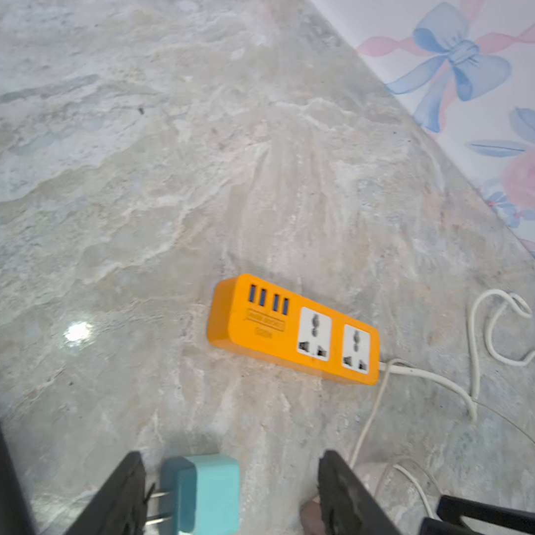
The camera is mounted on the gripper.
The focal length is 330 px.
**Could you tell me whether the orange power strip would fit into a gap 5.1 inches wide?**
Yep.

**Guess how far the orange power strip is from the lens.**
9.5 inches.

**Say the depth of the marble.**
9.8 inches.

